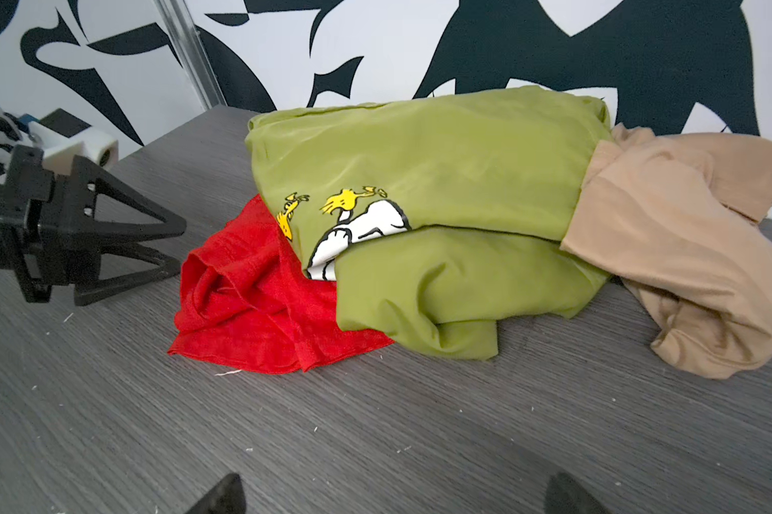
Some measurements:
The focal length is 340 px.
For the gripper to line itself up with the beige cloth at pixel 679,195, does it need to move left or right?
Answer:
right
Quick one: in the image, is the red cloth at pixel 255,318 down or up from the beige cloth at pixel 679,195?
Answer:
down
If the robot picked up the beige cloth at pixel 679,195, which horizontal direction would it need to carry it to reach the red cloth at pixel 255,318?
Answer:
left
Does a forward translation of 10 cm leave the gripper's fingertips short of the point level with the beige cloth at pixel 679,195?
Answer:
yes
